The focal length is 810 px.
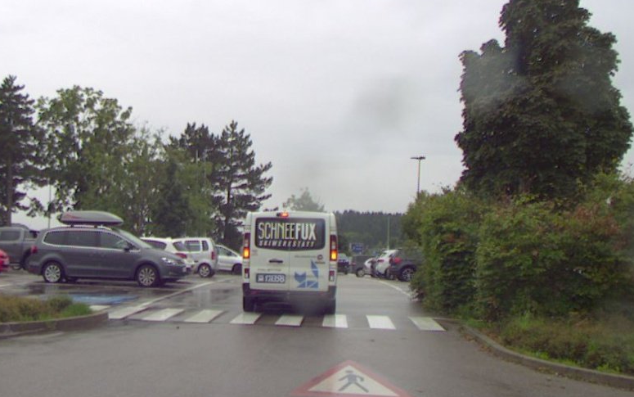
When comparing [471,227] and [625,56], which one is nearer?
[471,227]

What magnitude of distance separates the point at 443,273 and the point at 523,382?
8.73 meters

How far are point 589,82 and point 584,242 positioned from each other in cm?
698

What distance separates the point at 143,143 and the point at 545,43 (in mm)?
42877

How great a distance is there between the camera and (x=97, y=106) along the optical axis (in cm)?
6423

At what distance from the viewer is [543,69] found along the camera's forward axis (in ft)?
64.1

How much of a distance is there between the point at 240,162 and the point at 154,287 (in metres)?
47.3

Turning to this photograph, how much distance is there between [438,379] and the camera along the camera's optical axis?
865cm

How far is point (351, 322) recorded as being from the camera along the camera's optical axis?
14.4 metres

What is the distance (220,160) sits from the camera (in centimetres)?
6684

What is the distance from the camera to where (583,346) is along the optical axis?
9907 mm

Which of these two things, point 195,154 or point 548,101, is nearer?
point 548,101

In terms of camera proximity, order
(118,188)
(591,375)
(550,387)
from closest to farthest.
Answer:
(550,387), (591,375), (118,188)

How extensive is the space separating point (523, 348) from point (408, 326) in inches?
138

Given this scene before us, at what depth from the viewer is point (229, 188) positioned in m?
70.8

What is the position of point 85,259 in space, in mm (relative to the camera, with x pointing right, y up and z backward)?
(-6780, -1711, -23084)

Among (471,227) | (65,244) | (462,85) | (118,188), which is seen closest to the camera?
(471,227)

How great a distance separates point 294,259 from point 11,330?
19.7 ft

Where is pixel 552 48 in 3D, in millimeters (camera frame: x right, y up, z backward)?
(4966, 3120, -19392)

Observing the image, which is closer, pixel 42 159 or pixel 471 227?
pixel 471 227

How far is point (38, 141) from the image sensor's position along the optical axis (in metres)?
65.3

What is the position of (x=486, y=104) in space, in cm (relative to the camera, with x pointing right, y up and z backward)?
(359, 197, -1920)

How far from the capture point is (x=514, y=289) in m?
13.0
